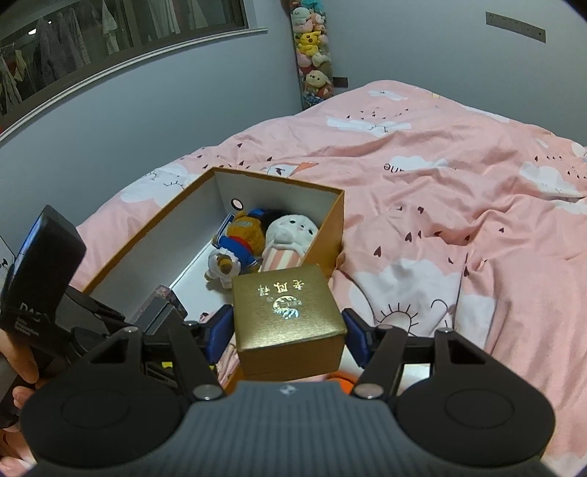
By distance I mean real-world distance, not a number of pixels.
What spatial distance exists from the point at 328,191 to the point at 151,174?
1.225 feet

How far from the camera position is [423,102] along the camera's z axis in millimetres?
785

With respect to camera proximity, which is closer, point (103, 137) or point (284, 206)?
point (284, 206)

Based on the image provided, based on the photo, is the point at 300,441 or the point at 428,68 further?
the point at 428,68

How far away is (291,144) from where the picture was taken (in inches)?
24.32

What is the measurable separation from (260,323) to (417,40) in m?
2.009

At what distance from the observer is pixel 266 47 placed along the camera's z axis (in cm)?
156.1

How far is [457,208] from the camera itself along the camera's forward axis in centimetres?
38.4

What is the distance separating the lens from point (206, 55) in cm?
128.6

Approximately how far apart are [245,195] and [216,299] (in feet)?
0.544

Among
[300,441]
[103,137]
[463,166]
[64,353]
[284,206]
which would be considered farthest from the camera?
[103,137]

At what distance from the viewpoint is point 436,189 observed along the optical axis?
41.6 cm

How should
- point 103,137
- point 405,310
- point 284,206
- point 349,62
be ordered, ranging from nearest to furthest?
point 405,310
point 284,206
point 103,137
point 349,62

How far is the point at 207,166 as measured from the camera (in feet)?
1.812

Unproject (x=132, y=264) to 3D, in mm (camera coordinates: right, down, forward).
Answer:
(-200, 21, 317)

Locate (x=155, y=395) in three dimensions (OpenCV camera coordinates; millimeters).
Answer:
(-30, 34, 52)

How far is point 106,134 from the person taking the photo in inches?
42.04

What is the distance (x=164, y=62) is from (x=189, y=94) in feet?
0.853

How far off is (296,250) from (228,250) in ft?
0.302

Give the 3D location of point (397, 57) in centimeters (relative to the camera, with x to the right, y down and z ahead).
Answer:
(75.7, -131.0, 145.5)

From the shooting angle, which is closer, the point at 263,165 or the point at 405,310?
the point at 405,310

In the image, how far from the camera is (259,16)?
139.5cm

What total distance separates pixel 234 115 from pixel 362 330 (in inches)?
71.26
